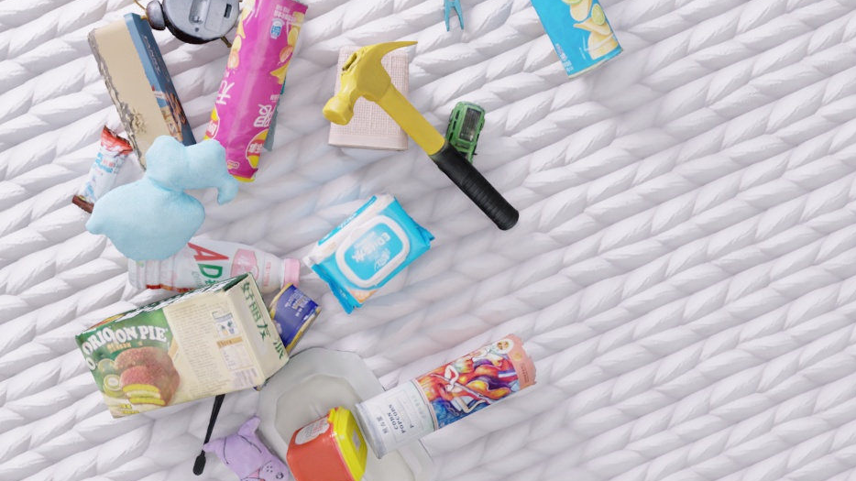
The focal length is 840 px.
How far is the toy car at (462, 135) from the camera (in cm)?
100.6
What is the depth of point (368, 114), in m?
0.923
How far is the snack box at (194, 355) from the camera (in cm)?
95.9
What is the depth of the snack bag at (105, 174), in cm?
99.4
